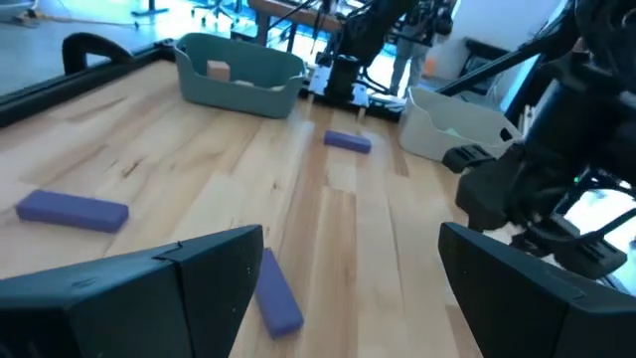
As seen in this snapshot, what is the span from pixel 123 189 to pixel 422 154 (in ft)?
1.480

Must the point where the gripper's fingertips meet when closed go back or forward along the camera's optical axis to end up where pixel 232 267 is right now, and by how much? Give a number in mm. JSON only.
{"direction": "back", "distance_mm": 28}

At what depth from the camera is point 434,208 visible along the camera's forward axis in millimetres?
440

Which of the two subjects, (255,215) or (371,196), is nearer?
(255,215)

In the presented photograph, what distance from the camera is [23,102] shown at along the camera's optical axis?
37.0 cm

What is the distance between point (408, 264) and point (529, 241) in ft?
0.375

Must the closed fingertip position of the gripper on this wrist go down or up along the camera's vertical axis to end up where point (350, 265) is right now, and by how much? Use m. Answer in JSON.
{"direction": "down", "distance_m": 0.062}

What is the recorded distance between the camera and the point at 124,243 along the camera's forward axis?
0.881ft

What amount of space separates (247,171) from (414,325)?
0.252 m

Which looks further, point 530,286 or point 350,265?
point 350,265

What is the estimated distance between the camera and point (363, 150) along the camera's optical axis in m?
0.520

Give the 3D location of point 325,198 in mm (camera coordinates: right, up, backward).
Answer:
(5, -20, -395)

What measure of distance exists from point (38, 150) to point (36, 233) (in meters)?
0.127

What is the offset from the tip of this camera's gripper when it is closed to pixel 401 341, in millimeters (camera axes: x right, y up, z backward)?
(55, -110, -150)

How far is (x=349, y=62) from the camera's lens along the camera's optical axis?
2.046 ft

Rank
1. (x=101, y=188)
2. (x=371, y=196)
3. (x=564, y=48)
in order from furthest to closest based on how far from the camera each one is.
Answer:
(x=564, y=48) > (x=371, y=196) > (x=101, y=188)

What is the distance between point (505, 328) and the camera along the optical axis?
7.5 centimetres

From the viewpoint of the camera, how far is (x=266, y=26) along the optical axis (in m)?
1.844

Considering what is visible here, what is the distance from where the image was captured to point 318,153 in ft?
1.579

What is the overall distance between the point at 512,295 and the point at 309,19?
75.45 inches

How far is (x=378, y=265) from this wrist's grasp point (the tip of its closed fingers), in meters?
0.229

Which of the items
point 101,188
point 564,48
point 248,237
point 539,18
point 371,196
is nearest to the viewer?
point 248,237

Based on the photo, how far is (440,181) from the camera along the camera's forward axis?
20.03 inches

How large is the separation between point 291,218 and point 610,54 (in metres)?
0.296

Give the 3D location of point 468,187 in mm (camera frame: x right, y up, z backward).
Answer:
(134, -5, -292)

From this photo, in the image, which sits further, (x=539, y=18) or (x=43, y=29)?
(x=539, y=18)

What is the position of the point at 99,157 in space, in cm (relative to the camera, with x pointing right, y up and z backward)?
(-24.3, 2.7, -35.0)
